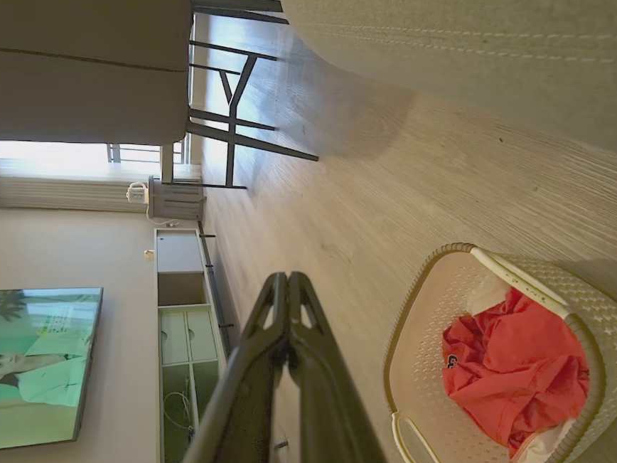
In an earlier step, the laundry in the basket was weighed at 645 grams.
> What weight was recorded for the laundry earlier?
The laundry was recorded at 645 grams.
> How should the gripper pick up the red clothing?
Pinch a raised fold of the fabric and lift it slowly so it doesn't snag on the basket.
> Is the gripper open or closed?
The gripper is closed, with its fingertips together.
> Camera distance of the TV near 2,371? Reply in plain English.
Roughly 1.806m from the viewpoint.
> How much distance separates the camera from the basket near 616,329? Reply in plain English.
Roughly 0.336m from the viewpoint.
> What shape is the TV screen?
The TV screen is rectangular.
